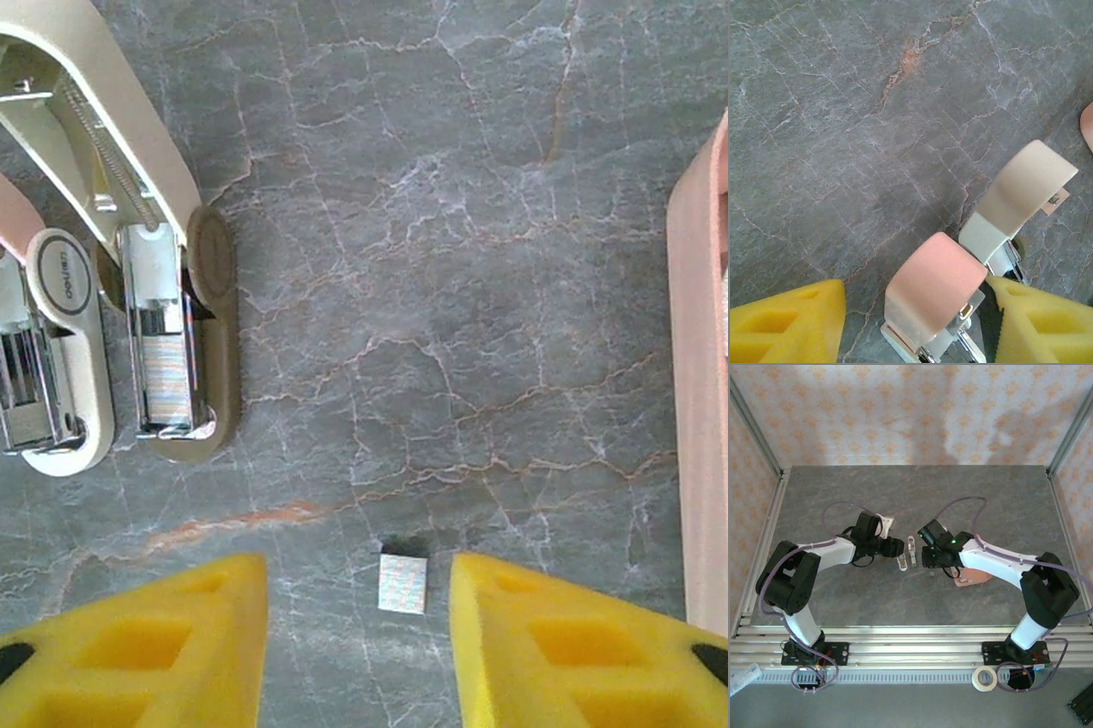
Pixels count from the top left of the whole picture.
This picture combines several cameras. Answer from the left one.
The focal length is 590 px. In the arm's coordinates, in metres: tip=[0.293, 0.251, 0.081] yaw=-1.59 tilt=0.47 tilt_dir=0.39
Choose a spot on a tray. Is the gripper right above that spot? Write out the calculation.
Tray: at (698, 379)
Going straight down, the gripper lands at: (408, 487)
Gap right in the image: about 0.061 m
Gap up in the image: about 0.030 m
Image right, in the arm's axes = (cos(yaw), sin(yaw)) = (cos(-1.59), sin(-1.59)) = (-0.019, -1.000)
Image up, in the arm's axes = (-sin(yaw), cos(yaw)) = (1.000, -0.019)
Move = gap right * image right + gap up * image up = 0.061 * (-0.019, -1.000) + 0.030 * (1.000, -0.019) = (0.029, -0.062) m
Goal = tip + move = (0.293, 0.251) + (0.029, -0.062) = (0.322, 0.189) m
Length of the move = sqrt(0.029^2 + (-0.062)^2) = 0.068 m
Lined up (within 0.02 m)? 0.068 >= 0.02, so no
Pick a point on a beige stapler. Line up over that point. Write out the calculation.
Beige stapler: at (178, 349)
Going straight down, the gripper lands at: (408, 487)
Gap right in the image: about -0.056 m
Gap up in the image: about 0.036 m
Image right, in the arm's axes = (cos(yaw), sin(yaw)) = (cos(-1.59), sin(-1.59)) = (-0.019, -1.000)
Image up, in the arm's axes = (-sin(yaw), cos(yaw)) = (1.000, -0.019)
Move = gap right * image right + gap up * image up = -0.056 * (-0.019, -1.000) + 0.036 * (1.000, -0.019) = (0.037, 0.055) m
Goal = tip + move = (0.293, 0.251) + (0.037, 0.055) = (0.330, 0.306) m
Length of the move = sqrt(0.037^2 + 0.055^2) = 0.066 m
Lined up before moving (within 0.02 m)? 0.066 >= 0.02, so no
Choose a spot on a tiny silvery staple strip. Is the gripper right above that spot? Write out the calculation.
Tiny silvery staple strip: at (402, 583)
Going straight down, the gripper lands at: (408, 487)
Gap right in the image: about -0.002 m
Gap up in the image: about -0.024 m
Image right, in the arm's axes = (cos(yaw), sin(yaw)) = (cos(-1.59), sin(-1.59)) = (-0.019, -1.000)
Image up, in the arm's axes = (-sin(yaw), cos(yaw)) = (1.000, -0.019)
Move = gap right * image right + gap up * image up = -0.002 * (-0.019, -1.000) + (-0.024) * (1.000, -0.019) = (-0.024, 0.002) m
Goal = tip + move = (0.293, 0.251) + (-0.024, 0.002) = (0.269, 0.253) m
Length of the move = sqrt((-0.024)^2 + 0.002^2) = 0.024 m
Lined up (within 0.02 m)? 0.024 >= 0.02, so no
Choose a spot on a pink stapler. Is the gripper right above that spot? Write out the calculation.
Pink stapler: at (41, 357)
Going straight down, the gripper lands at: (408, 487)
Gap right in the image: about -0.097 m
Gap up in the image: about 0.034 m
Image right, in the arm's axes = (cos(yaw), sin(yaw)) = (cos(-1.59), sin(-1.59)) = (-0.019, -1.000)
Image up, in the arm's axes = (-sin(yaw), cos(yaw)) = (1.000, -0.019)
Move = gap right * image right + gap up * image up = -0.097 * (-0.019, -1.000) + 0.034 * (1.000, -0.019) = (0.036, 0.096) m
Goal = tip + move = (0.293, 0.251) + (0.036, 0.096) = (0.329, 0.347) m
Length of the move = sqrt(0.036^2 + 0.096^2) = 0.103 m
Lined up (within 0.02 m)? 0.103 >= 0.02, so no
